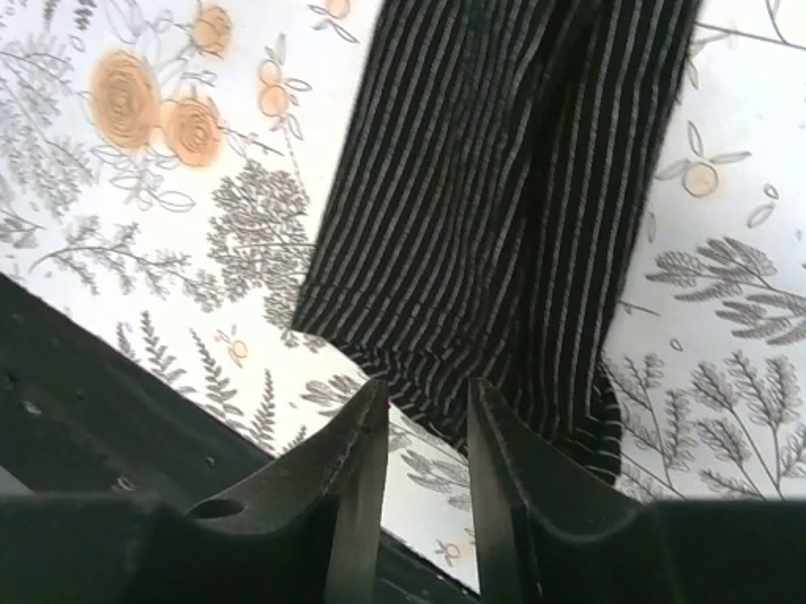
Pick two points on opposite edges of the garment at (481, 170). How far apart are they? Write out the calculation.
True size ≈ 10.2 cm
Endpoints: (345, 145), (643, 201)
Size in pixels = √((643 − 345)² + (201 − 145)²) = 303 px
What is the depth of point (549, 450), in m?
0.098
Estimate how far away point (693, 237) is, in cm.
17.8
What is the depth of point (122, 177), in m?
0.272
